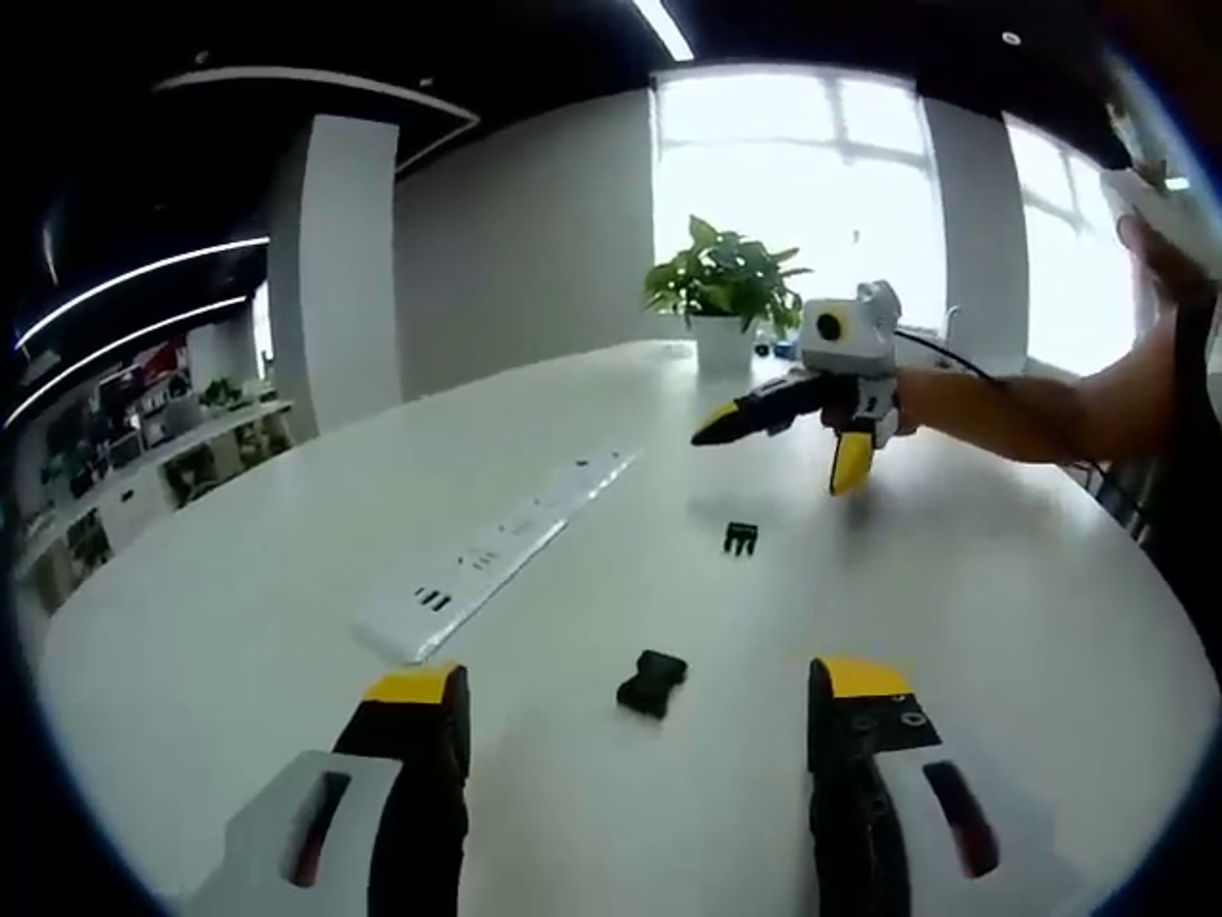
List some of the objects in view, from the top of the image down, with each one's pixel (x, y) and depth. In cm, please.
1. green potted plant: [726, 283], 74.2 cm
2. white plastic strip: [409, 616], 18.8 cm

